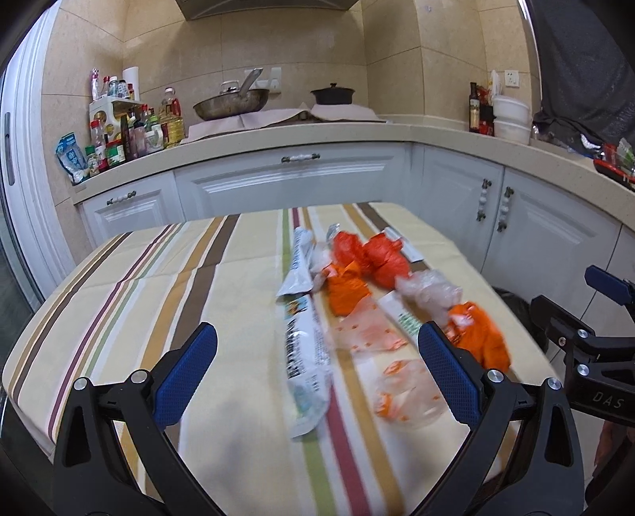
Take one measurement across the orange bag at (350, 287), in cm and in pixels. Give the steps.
True span ≈ 3.9 cm
Edge pixels: (328, 291), (366, 285)
Span in pixels = √((366 − 328)² + (291 − 285)²) = 38 px
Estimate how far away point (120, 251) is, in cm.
40.8
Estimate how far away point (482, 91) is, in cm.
68.2
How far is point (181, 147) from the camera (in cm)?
56.6
